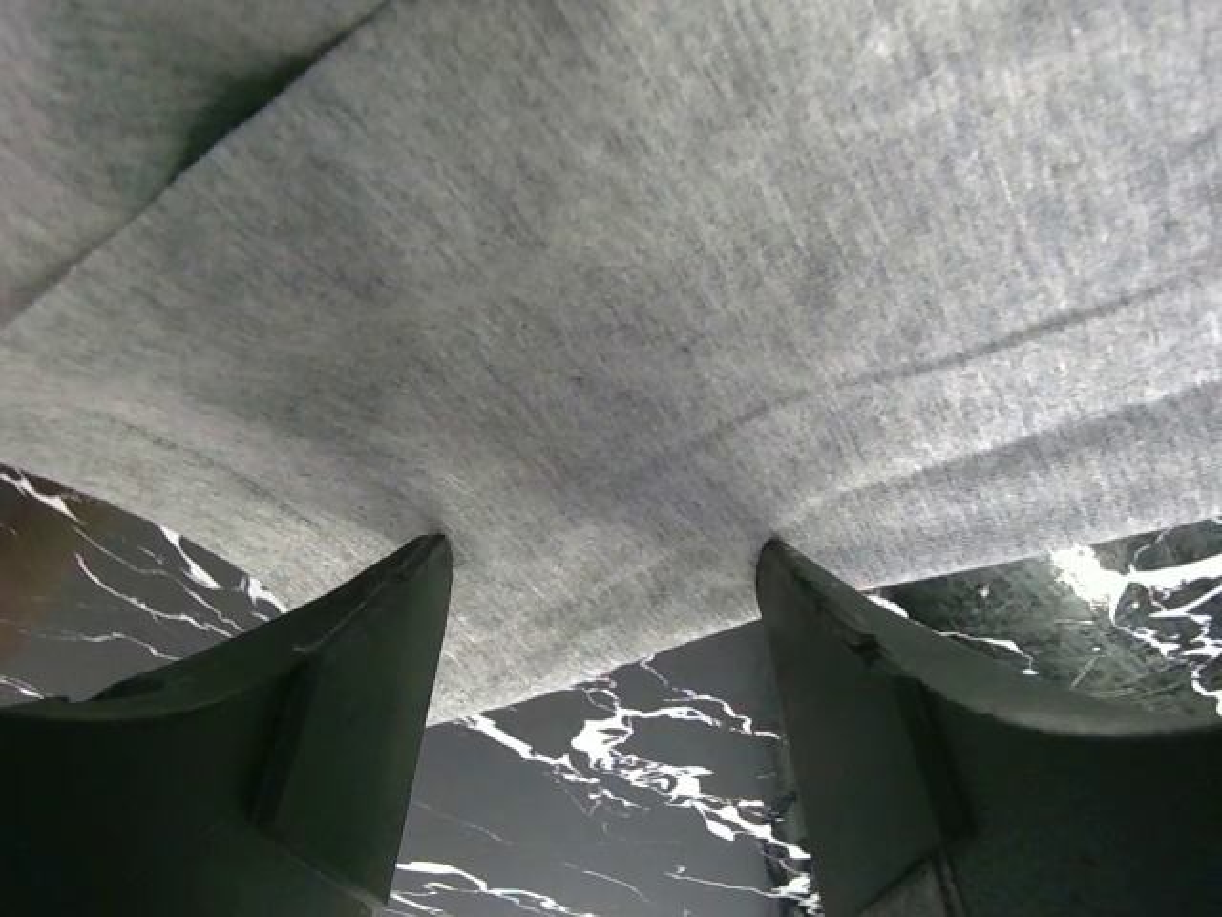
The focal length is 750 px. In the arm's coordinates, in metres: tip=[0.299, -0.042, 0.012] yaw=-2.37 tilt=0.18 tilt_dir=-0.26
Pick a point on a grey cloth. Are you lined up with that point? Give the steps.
Grey cloth: at (613, 291)
Spot straight below the gripper: (604, 561)
Gap right in the image ≈ 0.001 m
Gap up in the image ≈ 0.059 m
Image right, in the arm's axes = (cos(yaw), sin(yaw)) = (cos(-2.37), sin(-2.37)) = (-0.717, -0.697)
Image up, in the arm's axes = (-sin(yaw), cos(yaw)) = (0.697, -0.717)
Move = gap right × image right + gap up × image up = 0.001 × (-0.717, -0.697) + 0.059 × (0.697, -0.717) = (0.040, -0.043) m
Target = tip + move = (0.299, -0.042) + (0.040, -0.043) = (0.339, -0.085) m
Distance to move = √(0.040² + (-0.043)²) = 0.059 m
Lined up (within 0.02 m)? 0.059 ≥ 0.02, so no
